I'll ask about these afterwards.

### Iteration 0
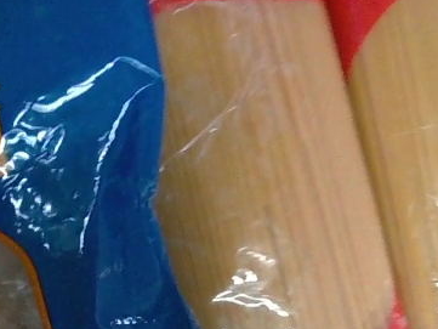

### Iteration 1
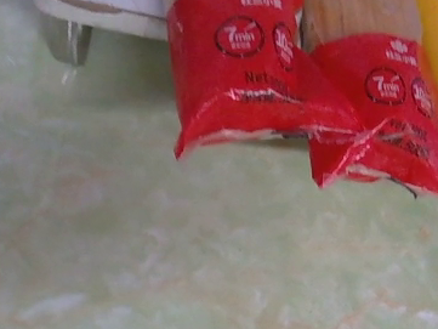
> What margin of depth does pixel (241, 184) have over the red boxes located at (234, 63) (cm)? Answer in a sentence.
The offset in depth of pixel (241, 184) relative to the red boxes located at (234, 63) is 10.3 centimeters.
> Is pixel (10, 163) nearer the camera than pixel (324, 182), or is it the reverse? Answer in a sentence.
Comparing how far pixel (10, 163) and pixel (324, 182) are from the camera, the nearer is pixel (324, 182).
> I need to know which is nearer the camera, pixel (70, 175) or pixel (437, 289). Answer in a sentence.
Looking at pixel (70, 175) and pixel (437, 289), what sits nearer the lens is pixel (70, 175).
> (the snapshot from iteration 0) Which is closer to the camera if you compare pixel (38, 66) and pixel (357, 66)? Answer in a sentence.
Looking at pixel (38, 66) and pixel (357, 66), the camera sits closer to pixel (38, 66).
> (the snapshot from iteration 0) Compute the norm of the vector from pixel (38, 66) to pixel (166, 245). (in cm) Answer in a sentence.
The distance of pixel (38, 66) from pixel (166, 245) is about 4.8 centimeters.
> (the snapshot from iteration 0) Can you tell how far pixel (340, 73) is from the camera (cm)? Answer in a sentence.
From the lens, pixel (340, 73) is about 13.9 centimeters away.
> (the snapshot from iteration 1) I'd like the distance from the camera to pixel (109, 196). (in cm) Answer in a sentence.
In camera coordinates, pixel (109, 196) has a depth of 26.4 centimeters.
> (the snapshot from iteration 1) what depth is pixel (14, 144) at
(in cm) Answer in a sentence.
Along the camera's viewing axis, pixel (14, 144) is 25.7 centimeters out.
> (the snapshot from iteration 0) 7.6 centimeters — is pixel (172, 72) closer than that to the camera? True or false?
False
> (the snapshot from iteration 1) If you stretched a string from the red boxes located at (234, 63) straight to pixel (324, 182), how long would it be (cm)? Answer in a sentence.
Going straight from the red boxes located at (234, 63) to pixel (324, 182) covers 6.8 centimeters.
